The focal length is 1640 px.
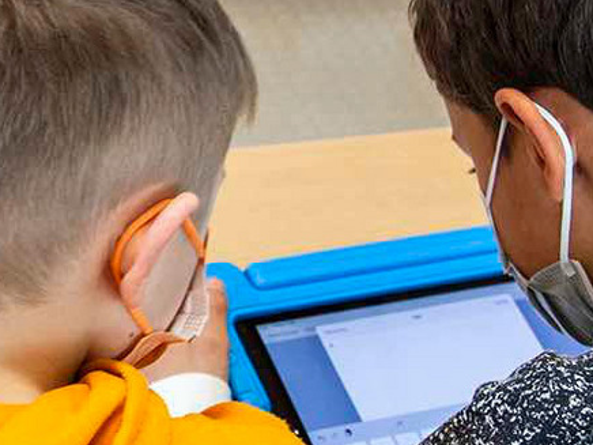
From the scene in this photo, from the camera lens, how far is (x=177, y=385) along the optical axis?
1097 mm

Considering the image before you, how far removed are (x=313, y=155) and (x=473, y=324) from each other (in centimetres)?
30

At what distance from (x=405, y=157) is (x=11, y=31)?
30.1 inches

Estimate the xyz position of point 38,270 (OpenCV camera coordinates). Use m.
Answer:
(-0.14, 0.03, 0.87)

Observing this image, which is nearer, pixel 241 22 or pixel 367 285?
pixel 367 285

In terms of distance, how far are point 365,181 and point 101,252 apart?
627 millimetres

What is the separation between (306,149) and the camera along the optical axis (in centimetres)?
151

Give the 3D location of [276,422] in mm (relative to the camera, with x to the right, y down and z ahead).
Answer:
(-13, 119, 1008)

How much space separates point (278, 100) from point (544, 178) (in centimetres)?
166

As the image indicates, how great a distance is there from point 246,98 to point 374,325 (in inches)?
13.1

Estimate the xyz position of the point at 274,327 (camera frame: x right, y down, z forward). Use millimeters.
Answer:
(-18, 75, 1206)

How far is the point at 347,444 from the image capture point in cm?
115

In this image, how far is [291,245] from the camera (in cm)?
138

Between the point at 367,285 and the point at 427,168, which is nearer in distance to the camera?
the point at 367,285

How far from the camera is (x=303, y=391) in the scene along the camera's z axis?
1.17 metres

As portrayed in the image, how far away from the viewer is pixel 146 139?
2.79 feet

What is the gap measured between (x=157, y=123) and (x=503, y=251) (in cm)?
42

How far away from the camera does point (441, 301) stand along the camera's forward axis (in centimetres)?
127

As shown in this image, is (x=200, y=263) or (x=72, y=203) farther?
(x=200, y=263)

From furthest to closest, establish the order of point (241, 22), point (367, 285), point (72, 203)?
point (241, 22), point (367, 285), point (72, 203)

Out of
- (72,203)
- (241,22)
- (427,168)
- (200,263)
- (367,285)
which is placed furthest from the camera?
(241,22)

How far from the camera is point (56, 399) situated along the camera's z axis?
837 mm

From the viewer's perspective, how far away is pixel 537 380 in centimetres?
92
